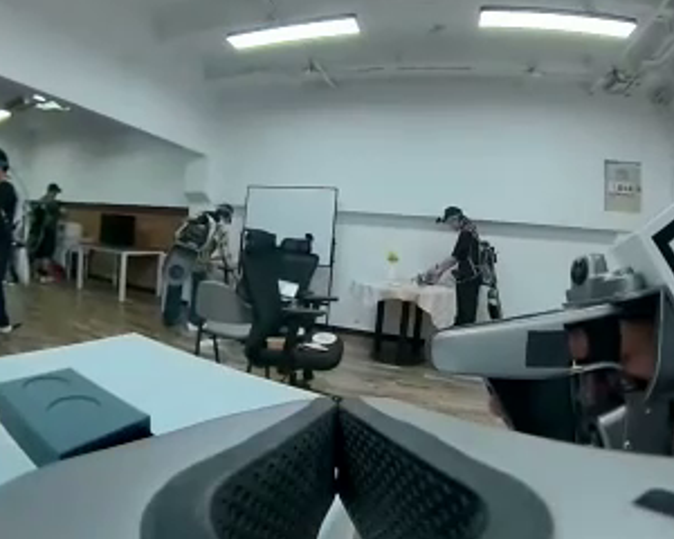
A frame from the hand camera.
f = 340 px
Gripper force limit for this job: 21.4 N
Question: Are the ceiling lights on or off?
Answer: They are on

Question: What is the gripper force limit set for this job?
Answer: 21.4 N

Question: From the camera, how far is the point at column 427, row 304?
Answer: 2.91 m

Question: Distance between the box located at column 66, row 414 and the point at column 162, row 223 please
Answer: 4.93 m

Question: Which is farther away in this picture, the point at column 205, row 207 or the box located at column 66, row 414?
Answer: the point at column 205, row 207

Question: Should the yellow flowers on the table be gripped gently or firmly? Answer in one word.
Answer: Gently

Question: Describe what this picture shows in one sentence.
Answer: A view past a gripper's dark textured fingers into a white-walled room with a wooden floor, where several people in caps stand near tables, with office chairs and a whiteboard between them.

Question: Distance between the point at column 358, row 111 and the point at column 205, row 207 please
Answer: 2.40 m

